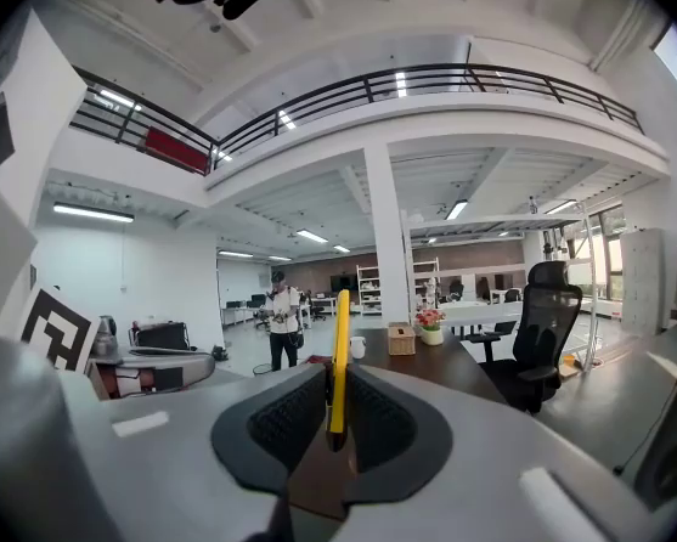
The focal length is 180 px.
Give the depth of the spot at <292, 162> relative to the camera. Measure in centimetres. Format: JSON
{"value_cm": 170.3}
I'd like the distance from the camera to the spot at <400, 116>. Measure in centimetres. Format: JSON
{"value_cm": 135.2}
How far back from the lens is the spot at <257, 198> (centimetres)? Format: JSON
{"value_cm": 268.3}
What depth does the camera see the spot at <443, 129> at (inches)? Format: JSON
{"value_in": 48.7}
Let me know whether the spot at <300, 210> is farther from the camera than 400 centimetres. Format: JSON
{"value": false}
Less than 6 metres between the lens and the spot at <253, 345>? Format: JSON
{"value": true}
